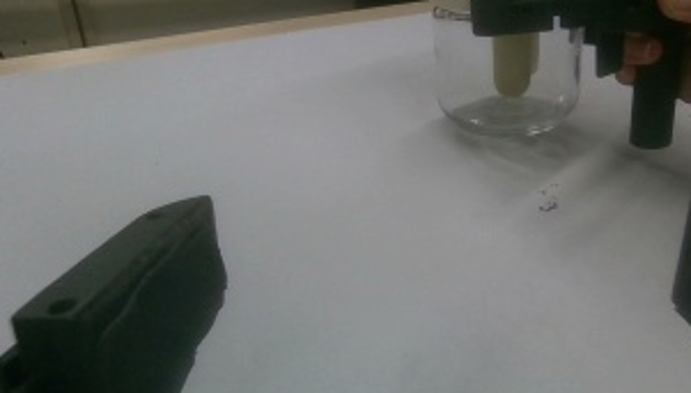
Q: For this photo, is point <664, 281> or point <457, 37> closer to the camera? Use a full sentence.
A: Comparing point <664, 281> with point <457, 37>, the nearer to the camera is point <664, 281>.
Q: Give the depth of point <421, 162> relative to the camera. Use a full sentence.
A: From the viewpoint of this photo, point <421, 162> is 0.282 m away.
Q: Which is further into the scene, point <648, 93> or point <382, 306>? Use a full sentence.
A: Depth comparison of point <648, 93> and point <382, 306>: the farther is point <648, 93>.
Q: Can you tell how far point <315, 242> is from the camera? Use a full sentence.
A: In camera coordinates, point <315, 242> has a depth of 0.223 m.
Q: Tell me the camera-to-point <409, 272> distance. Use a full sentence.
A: Point <409, 272> is at a depth of 0.209 m.
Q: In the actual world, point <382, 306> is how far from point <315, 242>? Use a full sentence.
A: The estimated distance from point <315, 242> to point <382, 306> is 0.046 m.
